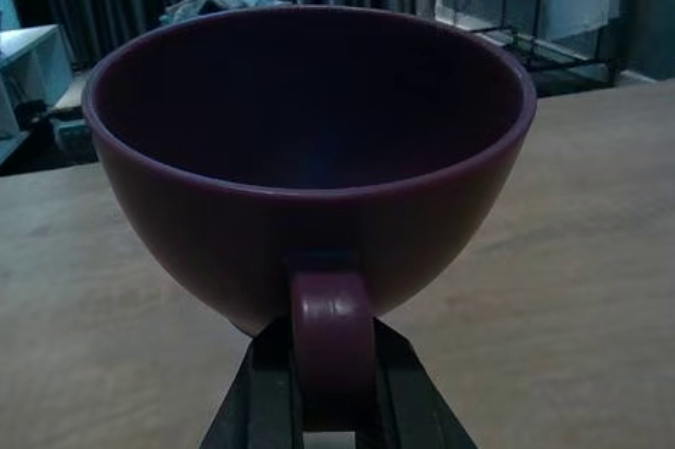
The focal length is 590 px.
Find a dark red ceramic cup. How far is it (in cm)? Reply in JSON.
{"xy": [305, 158], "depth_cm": 18.1}
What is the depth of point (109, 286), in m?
0.307
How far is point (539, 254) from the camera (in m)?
0.274
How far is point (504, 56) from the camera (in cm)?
12.5
